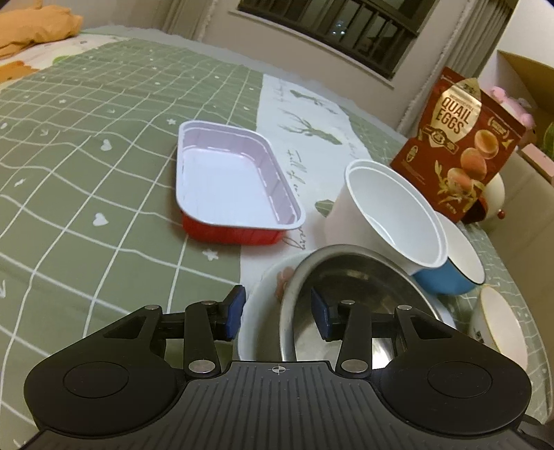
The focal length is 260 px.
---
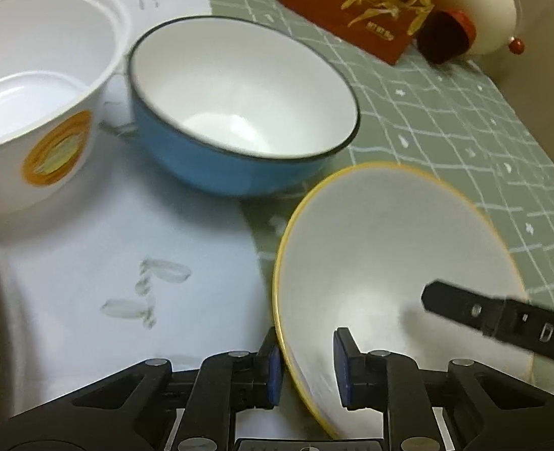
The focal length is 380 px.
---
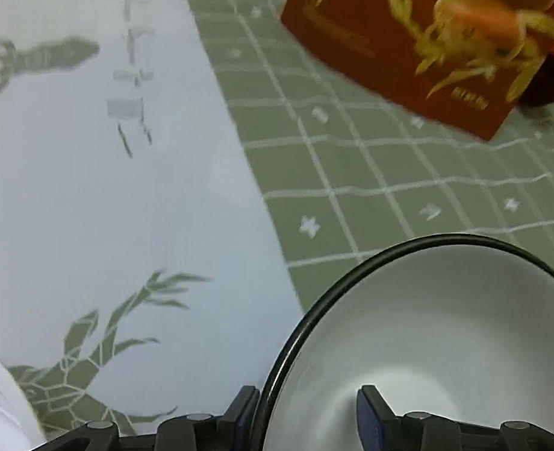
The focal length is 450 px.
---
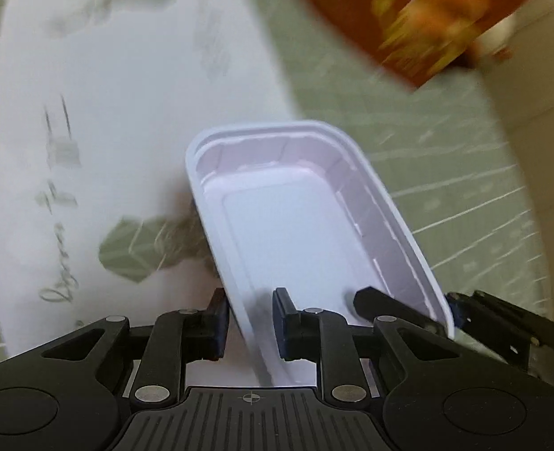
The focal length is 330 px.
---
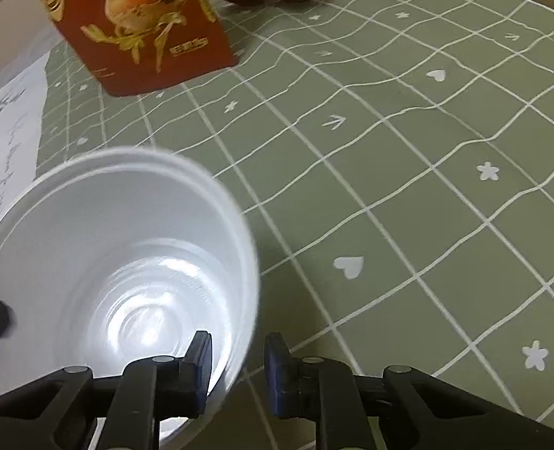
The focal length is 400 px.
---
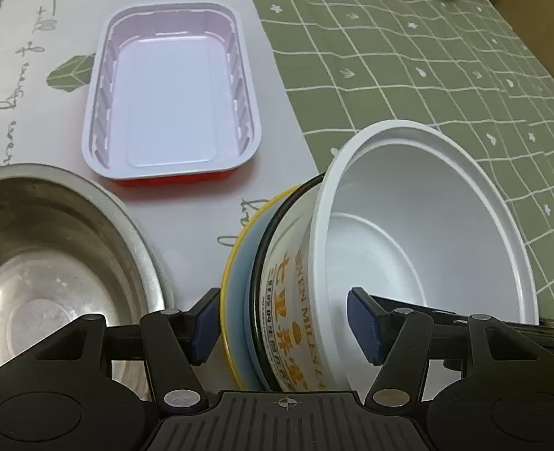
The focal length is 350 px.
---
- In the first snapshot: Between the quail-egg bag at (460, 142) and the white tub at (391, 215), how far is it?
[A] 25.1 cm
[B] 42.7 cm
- B
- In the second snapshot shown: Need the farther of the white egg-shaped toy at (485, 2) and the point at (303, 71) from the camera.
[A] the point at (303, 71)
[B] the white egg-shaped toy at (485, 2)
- B
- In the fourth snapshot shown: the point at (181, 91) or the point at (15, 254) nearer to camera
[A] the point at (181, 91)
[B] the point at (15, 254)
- B
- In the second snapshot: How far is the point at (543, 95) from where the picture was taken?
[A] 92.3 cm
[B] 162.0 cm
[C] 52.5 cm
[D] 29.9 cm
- C
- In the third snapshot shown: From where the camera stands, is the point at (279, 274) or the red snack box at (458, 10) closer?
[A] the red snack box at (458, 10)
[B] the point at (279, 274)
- B
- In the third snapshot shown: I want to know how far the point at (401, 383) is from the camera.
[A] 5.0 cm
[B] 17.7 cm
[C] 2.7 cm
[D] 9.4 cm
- B
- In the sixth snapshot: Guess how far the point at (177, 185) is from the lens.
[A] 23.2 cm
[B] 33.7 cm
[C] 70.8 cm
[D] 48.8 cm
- A
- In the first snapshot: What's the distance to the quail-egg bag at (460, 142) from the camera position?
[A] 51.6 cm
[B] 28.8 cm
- A
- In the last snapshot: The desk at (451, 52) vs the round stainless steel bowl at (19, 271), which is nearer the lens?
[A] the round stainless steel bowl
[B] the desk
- A
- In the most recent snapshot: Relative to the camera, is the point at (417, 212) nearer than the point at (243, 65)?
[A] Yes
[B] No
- A
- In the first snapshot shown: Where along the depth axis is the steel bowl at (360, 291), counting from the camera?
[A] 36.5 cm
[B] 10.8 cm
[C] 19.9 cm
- C
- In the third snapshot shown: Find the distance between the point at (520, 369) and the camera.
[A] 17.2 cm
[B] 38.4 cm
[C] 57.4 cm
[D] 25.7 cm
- A
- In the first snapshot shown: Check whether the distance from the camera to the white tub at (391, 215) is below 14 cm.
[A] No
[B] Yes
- A
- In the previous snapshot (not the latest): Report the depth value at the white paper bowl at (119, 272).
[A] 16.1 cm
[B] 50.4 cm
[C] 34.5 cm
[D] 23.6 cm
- A
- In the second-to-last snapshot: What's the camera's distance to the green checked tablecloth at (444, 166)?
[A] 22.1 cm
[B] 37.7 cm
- A
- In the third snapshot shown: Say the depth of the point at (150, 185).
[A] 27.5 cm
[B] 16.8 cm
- A
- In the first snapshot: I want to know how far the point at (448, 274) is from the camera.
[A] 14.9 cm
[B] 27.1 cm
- B
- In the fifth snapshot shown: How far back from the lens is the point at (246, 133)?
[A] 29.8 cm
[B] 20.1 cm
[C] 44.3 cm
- A
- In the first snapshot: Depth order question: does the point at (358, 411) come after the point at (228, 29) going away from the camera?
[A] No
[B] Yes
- A
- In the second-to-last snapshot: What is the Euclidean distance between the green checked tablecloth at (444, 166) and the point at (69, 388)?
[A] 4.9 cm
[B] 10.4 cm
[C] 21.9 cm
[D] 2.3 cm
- C
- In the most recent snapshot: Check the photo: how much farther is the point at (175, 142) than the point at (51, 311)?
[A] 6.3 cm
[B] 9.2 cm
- A
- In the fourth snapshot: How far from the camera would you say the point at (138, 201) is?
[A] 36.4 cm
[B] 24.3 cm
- B
